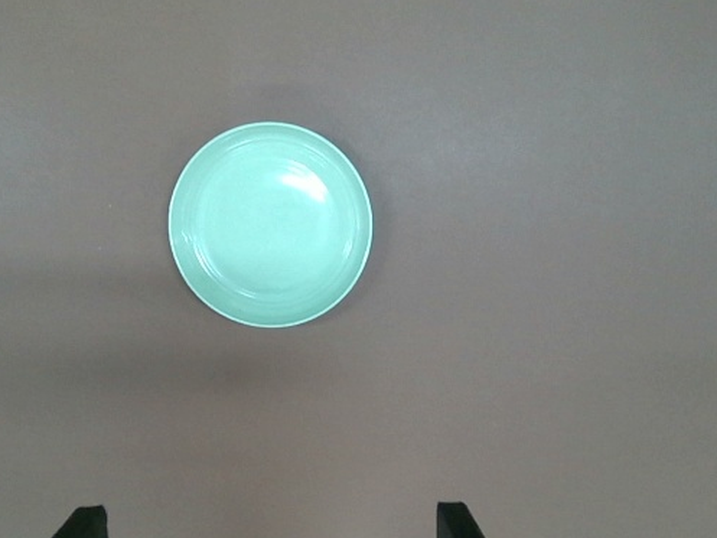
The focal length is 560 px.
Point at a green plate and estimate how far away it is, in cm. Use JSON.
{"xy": [271, 225], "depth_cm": 56.2}
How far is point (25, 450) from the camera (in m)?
0.620
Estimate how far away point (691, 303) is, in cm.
56.9
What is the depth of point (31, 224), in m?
0.573
